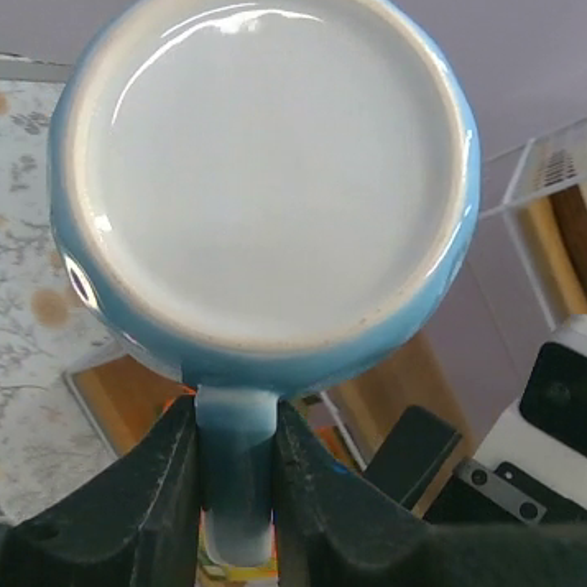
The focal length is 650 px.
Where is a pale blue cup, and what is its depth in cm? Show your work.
Location: (263, 137)
Endpoints: (110, 327), (475, 139)
Size in the image = √((475 - 110)² + (327 - 139)²) = 411 px
True size ≈ 7.3 cm
Depth = focal length × true size / size in the image = 650 × 7.3 / 411 = 11.5 cm
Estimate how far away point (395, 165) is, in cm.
11.2
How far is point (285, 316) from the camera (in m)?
0.110
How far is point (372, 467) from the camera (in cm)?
23.6
